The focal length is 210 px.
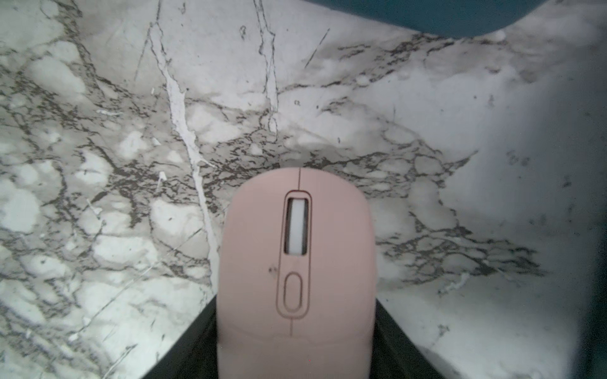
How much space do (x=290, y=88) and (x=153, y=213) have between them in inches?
3.53

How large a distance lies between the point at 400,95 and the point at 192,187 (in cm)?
10.9

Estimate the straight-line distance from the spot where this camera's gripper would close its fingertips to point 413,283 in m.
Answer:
0.05

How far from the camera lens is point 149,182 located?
0.11 metres

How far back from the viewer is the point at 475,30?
9.5 cm

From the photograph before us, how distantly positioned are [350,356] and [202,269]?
0.245ft

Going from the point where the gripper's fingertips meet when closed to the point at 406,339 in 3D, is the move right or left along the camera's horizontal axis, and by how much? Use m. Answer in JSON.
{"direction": "right", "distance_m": 0.033}

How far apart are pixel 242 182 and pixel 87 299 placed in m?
0.10

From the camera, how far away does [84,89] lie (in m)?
0.11

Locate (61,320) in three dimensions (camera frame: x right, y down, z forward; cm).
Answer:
(-11.8, 6.3, 10.6)

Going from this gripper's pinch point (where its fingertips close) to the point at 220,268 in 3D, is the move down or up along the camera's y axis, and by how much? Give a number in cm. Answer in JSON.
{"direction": "up", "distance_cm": 2.5}

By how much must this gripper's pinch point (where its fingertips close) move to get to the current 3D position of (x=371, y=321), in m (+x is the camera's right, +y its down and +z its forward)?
(0.023, -0.010, -0.028)

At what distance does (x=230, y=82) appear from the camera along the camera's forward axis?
4.24 inches

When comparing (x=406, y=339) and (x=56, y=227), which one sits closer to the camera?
(x=406, y=339)

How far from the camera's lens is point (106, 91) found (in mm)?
112

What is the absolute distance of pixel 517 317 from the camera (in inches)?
3.68

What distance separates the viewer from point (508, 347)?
93 mm

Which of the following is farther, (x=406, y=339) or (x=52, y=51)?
(x=52, y=51)

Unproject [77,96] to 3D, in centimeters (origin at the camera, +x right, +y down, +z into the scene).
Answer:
(-11.6, -4.4, 11.2)

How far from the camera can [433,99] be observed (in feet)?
0.33

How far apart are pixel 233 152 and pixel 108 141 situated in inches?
2.63

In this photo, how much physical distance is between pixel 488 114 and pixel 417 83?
35 millimetres

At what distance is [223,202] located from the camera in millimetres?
105

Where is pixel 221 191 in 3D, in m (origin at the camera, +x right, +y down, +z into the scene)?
(-0.037, 0.003, 0.105)
